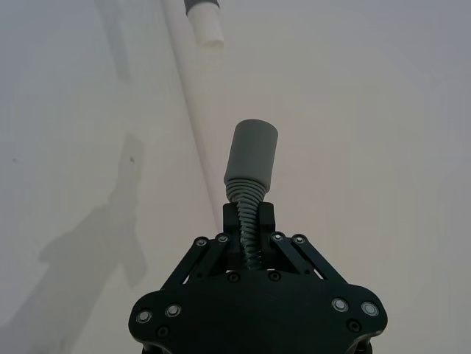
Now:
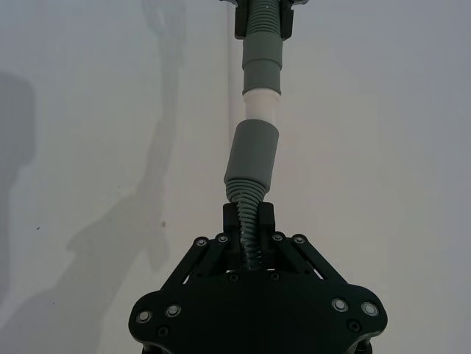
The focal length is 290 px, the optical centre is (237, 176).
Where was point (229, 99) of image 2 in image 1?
[168, 42]
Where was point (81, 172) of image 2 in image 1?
[42, 111]
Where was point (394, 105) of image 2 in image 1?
[321, 22]
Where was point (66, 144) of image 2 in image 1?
[22, 88]
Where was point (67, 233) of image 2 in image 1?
[45, 162]
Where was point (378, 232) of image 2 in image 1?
[326, 139]
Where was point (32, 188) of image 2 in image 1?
[2, 125]
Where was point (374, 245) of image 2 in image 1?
[324, 151]
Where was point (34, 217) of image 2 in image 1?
[13, 149]
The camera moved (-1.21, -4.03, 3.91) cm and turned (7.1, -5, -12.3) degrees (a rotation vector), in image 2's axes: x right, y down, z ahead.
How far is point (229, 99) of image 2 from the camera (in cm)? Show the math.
Same point in image 1: (168, 42)
Lens distortion: small
Corrected for the turn = (168, 42) rotated by (-7.1, 5, 12.3) degrees = (221, 76)
Parallax in y = 76 − 99 = -23 px
Pixels from centre = 76 − 176 = -100 px
Depth = (focal length × move down − pixels from centre × move ahead) ÷ parallax = (290 × (-4.03) − (-100) × 3.91) ÷ (-23) = (-1168.7 − (-391)) ÷ (-23) = -777.7 ÷ (-23) = 33.8 cm
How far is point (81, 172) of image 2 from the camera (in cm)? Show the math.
Same point in image 1: (42, 111)
Lens distortion: small
Corrected for the turn = (42, 111) rotated by (-7.1, 5, 12.3) degrees = (94, 116)
Parallax in y = 116 − 172 = -56 px
Pixels from centre = 116 − 176 = -60 px
Depth = (focal length × move down − pixels from centre × move ahead) ÷ parallax = (290 × (-4.03) − (-60) × 3.91) ÷ (-56) = (-1168.7 − (-234.6)) ÷ (-56) = -934.1 ÷ (-56) = 16.7 cm
